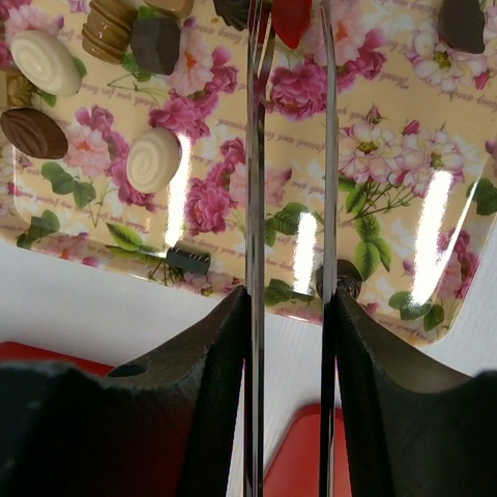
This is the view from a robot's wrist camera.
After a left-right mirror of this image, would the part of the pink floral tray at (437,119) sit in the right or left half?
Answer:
Left.
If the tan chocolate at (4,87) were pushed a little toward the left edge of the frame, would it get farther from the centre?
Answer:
Yes.
